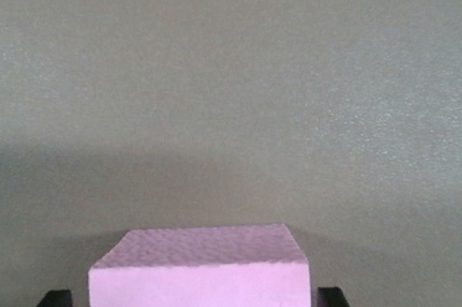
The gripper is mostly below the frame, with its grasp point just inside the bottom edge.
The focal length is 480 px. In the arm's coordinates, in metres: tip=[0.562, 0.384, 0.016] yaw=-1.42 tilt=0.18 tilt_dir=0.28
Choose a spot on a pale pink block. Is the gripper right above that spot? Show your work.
Pale pink block: pixel (197, 303)
Going straight down, the gripper lands at: (195, 301)
Error right in the image: about 0.004 m
Error up in the image: about 0.013 m
Image right, in the arm's axes = (cos(yaw), sin(yaw)) = (cos(-1.42), sin(-1.42)) = (0.150, -0.989)
Image up, in the arm's axes = (-sin(yaw), cos(yaw)) = (0.989, 0.150)
Move = error right * image right + error up * image up = 0.004 * (0.150, -0.989) + 0.013 * (0.989, 0.150) = (0.013, -0.002) m
Target = tip + move = (0.562, 0.384) + (0.013, -0.002) = (0.575, 0.382) m
Length of the move = sqrt(0.013^2 + (-0.002)^2) = 0.013 m
Lined up (within 0.02 m)? 0.013 < 0.02, so yes
